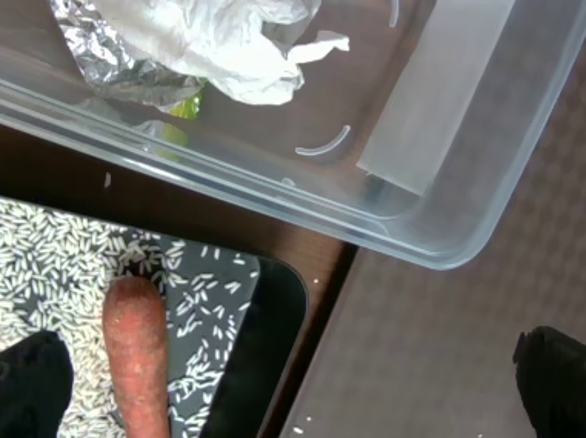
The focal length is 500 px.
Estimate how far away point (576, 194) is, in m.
0.33
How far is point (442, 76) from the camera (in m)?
0.22
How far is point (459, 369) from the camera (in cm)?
32.6
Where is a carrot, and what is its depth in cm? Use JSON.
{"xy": [134, 314], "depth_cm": 21.1}
